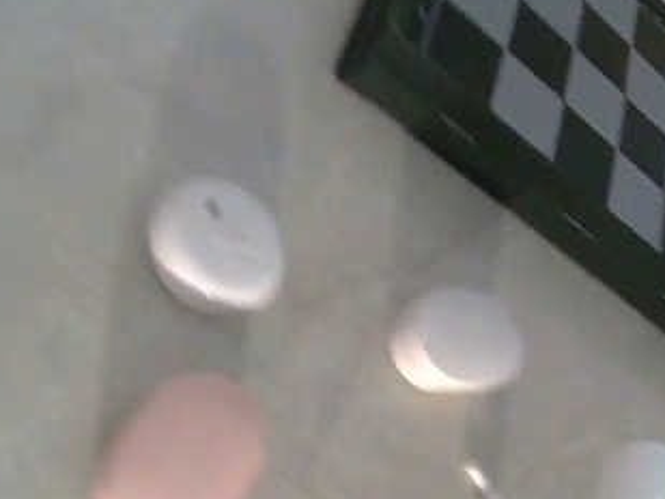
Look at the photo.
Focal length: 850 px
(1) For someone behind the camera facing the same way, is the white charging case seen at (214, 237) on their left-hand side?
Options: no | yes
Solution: yes
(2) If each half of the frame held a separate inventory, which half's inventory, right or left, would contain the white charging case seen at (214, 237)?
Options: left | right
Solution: left
